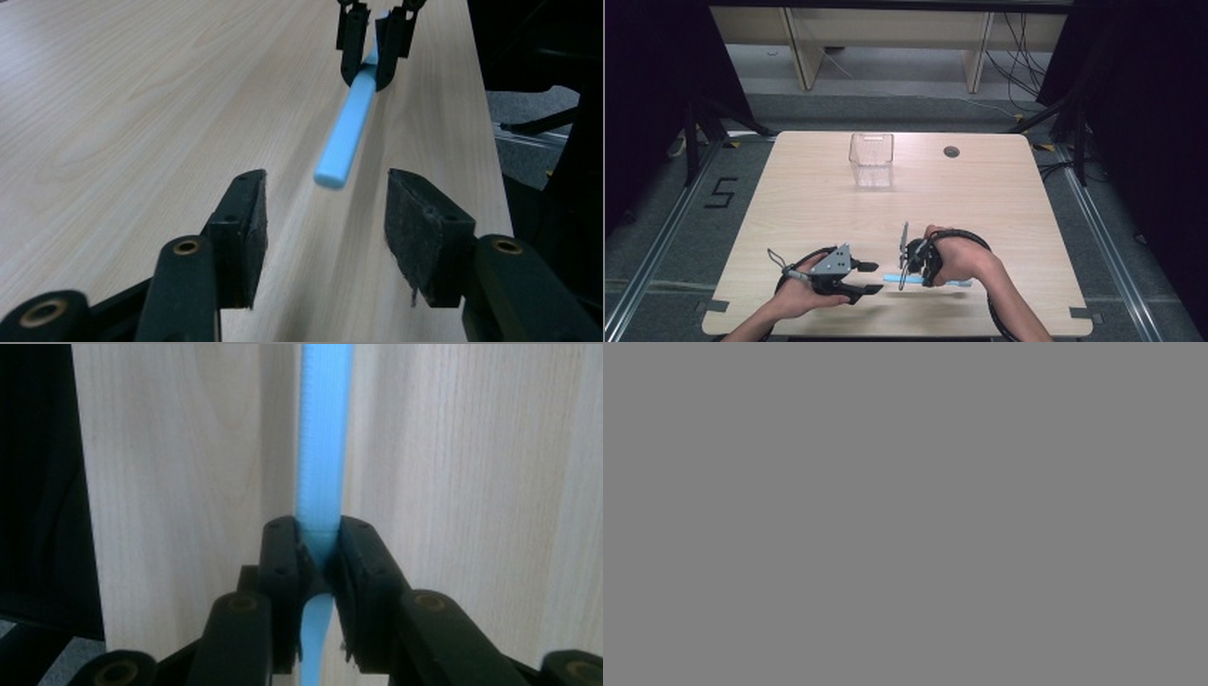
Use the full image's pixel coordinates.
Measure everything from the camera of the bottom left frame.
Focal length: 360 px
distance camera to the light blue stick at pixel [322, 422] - 0.085 m
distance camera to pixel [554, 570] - 0.158 m
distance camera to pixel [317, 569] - 0.092 m
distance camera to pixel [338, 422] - 0.085 m
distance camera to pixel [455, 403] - 0.141 m
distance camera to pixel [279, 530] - 0.093 m
